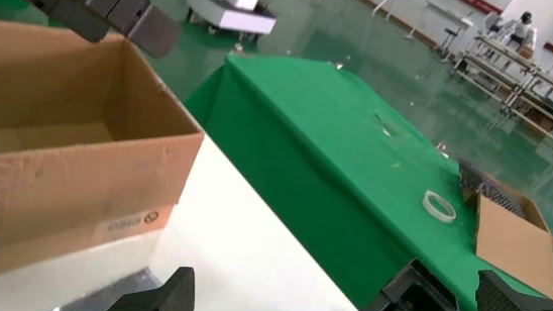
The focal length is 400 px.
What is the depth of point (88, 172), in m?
0.37
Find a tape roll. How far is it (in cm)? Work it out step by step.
Pixel: (447, 217)
Edges: (424, 195), (453, 220)
Size in the image = √((453 - 424)² + (220 - 195)²) = 38 px
True size ≈ 9.1 cm
Distance from the camera = focal length · true size / size in the image = 400 · 9.1 / 38 = 95.8 cm
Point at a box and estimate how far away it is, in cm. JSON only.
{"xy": [93, 146], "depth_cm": 35.6}
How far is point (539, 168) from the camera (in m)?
4.43
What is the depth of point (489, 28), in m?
6.67
